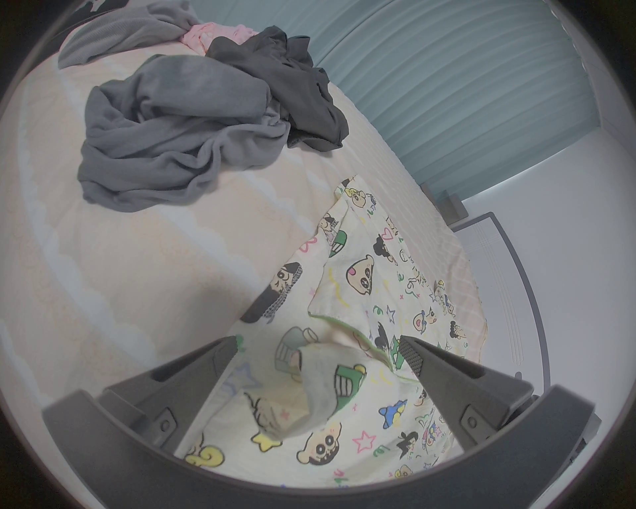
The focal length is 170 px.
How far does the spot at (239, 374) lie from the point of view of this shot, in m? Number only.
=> 0.083
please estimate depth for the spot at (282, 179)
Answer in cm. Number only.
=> 17.1
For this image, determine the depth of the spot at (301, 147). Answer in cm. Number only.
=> 22.2
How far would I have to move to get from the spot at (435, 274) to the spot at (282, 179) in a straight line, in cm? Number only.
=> 53.2
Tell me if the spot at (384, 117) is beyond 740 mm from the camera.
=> yes
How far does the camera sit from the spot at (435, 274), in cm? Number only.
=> 47.7
